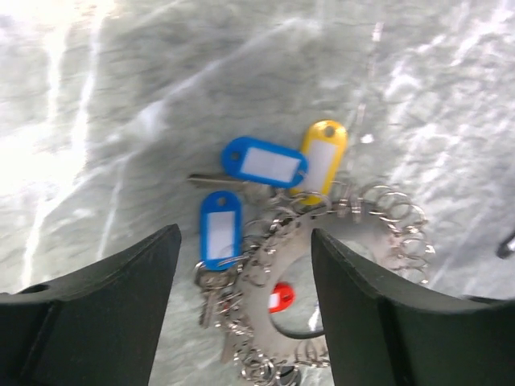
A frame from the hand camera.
From the viewpoint of this photo, the red tag is 0.213 m away.
The blue-tagged key at 253,160 measures 0.022 m across.
The camera sees the blue-tagged key at 253,160 at a depth of 0.163 m.
The yellow-tagged key at 324,145 has a depth from the camera of 0.174 m.
